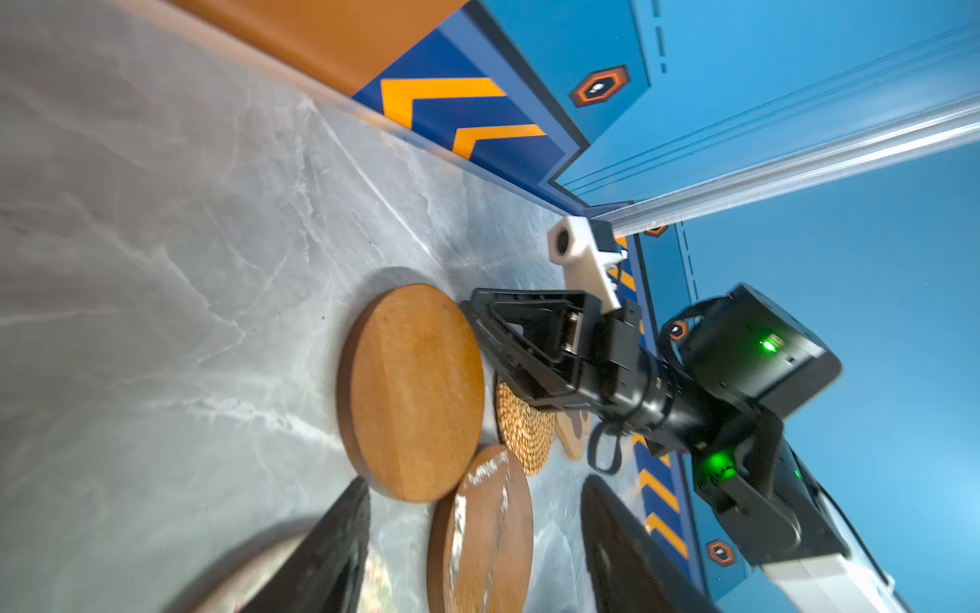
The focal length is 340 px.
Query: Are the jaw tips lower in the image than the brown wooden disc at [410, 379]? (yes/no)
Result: yes
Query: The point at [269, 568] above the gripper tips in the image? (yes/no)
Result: no
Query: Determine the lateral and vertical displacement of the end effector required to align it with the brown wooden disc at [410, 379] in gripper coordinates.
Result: 1.3 inches to the left, then 1.1 inches down
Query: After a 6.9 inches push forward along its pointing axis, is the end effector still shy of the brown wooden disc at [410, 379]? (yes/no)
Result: no
